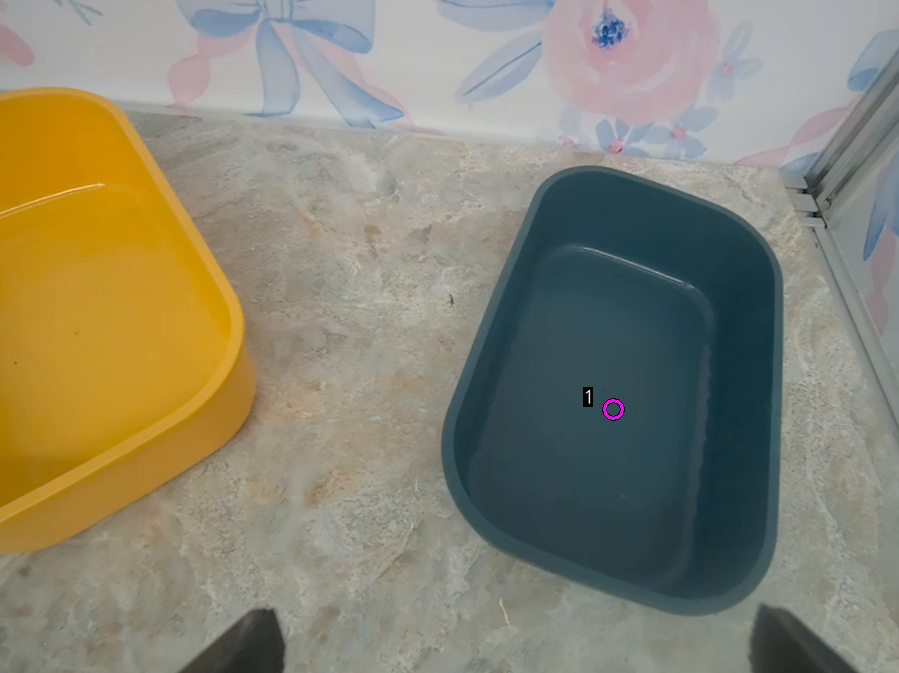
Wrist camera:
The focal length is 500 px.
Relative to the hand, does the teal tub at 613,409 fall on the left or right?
right
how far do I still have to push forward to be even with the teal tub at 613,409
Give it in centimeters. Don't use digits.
twenty-one centimetres
